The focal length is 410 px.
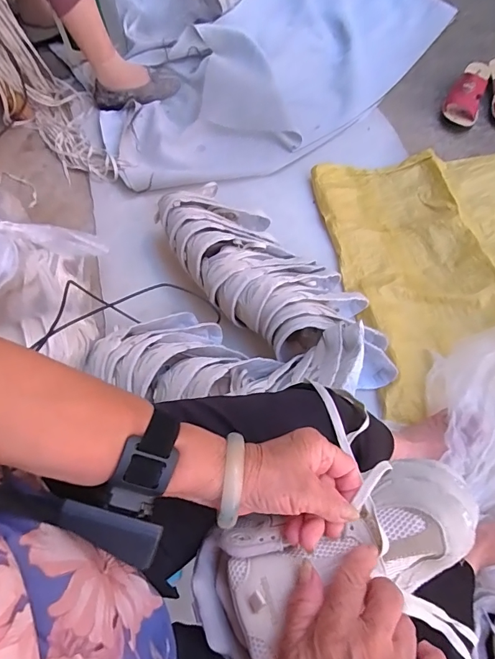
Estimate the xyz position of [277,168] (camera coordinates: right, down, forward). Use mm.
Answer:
(73, -388, 1007)

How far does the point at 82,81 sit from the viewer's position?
1126 millimetres

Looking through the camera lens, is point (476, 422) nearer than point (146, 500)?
No

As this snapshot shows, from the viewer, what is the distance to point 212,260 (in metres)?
0.77

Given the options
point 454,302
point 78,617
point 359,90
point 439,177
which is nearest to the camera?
point 78,617

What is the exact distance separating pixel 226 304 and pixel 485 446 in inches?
19.50

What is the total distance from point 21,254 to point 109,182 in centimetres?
34.2

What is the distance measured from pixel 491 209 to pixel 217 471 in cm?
97.1

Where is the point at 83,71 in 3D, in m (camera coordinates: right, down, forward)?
(-0.427, -0.674, 1.106)

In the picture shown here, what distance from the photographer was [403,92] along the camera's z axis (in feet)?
3.68

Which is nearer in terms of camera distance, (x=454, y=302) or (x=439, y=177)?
(x=454, y=302)

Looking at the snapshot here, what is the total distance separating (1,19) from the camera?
92.6cm

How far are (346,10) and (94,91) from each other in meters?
0.80

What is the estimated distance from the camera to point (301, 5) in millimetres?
1253

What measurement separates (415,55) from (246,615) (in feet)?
4.68

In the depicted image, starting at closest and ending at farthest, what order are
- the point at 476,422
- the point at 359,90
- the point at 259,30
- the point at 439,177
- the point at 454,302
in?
the point at 476,422
the point at 454,302
the point at 439,177
the point at 359,90
the point at 259,30

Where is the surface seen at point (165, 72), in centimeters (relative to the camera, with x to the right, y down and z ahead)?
(-22.0, -68.8, 113.1)

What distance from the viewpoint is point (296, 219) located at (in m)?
0.97

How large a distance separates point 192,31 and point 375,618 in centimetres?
132.3

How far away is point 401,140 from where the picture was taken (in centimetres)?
107.1

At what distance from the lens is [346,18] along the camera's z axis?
124.6 cm

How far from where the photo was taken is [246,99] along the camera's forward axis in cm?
106.3

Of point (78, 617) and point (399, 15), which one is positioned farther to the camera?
point (399, 15)
